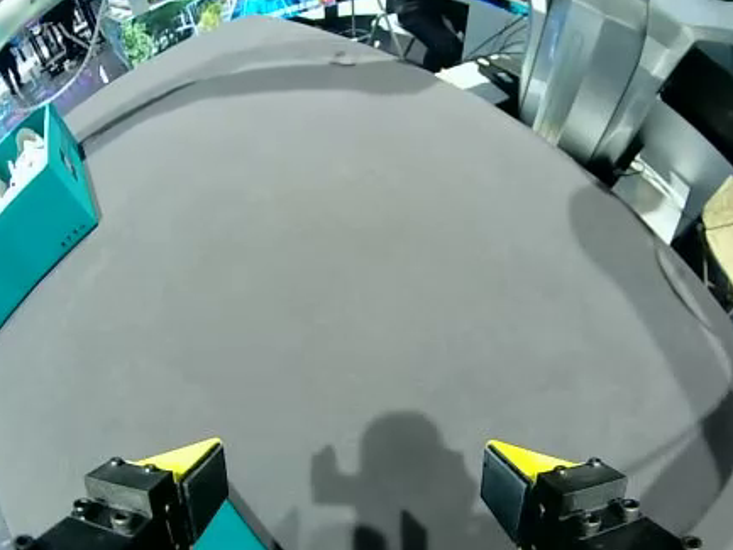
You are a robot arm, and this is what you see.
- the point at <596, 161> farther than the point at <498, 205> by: 0.34 metres
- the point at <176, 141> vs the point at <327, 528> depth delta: 0.26 metres
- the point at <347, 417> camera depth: 0.29 metres
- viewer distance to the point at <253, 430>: 0.29 metres
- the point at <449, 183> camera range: 0.43 metres
